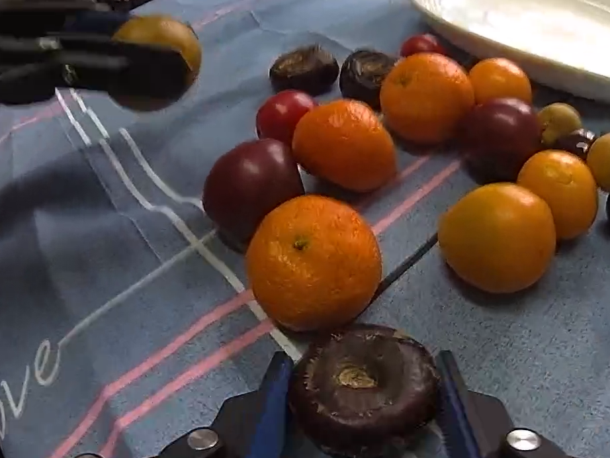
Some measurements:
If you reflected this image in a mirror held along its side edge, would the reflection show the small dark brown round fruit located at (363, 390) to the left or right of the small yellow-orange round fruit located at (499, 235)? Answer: right
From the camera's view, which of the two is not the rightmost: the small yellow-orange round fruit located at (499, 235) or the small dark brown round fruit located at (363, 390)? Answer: the small dark brown round fruit
